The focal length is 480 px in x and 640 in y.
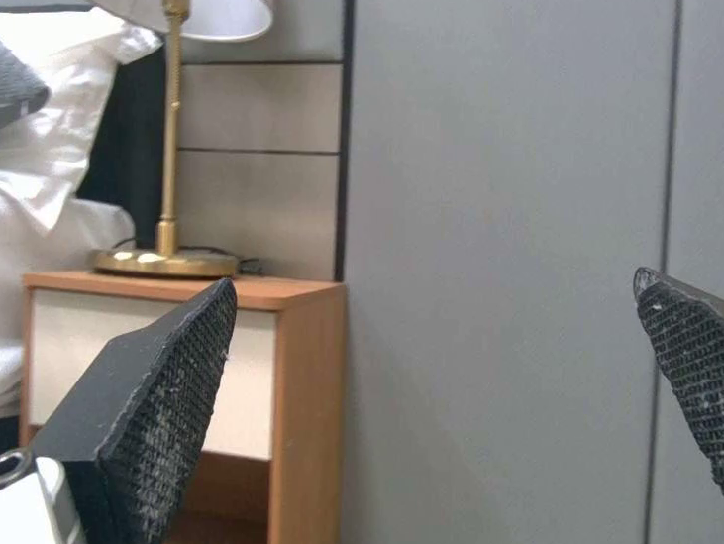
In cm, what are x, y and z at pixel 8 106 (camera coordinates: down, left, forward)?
(-17.6, 50.1, 72.2)

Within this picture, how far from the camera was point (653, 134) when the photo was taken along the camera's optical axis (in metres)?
0.759

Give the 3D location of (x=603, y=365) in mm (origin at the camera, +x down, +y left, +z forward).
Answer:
(118, -409, 788)

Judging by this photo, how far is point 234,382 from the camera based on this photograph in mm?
632

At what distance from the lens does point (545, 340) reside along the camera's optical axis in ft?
2.668

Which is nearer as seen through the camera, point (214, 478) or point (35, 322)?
point (35, 322)

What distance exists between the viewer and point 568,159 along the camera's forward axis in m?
0.797

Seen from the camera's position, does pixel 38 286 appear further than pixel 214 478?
No

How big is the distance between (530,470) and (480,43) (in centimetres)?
56.6

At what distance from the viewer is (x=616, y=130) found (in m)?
0.775

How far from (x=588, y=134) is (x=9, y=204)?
0.880 m

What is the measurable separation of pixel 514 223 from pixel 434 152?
0.169 m

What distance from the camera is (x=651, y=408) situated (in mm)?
768

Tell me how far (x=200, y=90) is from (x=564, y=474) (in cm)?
86.5

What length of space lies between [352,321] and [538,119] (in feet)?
1.392

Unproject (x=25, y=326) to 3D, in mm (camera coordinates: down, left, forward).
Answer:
(56, 460, 694)

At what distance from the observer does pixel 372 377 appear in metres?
0.895

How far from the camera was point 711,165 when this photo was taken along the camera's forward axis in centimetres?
74.0

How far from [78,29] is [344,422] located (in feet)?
2.316

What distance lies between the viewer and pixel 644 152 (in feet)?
2.505
